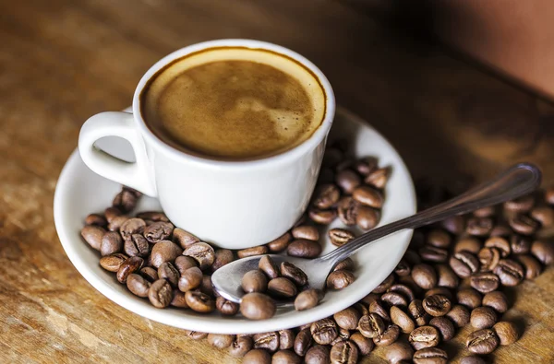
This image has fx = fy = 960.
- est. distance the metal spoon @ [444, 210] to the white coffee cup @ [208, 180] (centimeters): 9.1
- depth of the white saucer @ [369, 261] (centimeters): 32.7
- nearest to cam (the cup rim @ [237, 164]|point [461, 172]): cup rim @ [237, 164]
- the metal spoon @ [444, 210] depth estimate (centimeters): 34.2
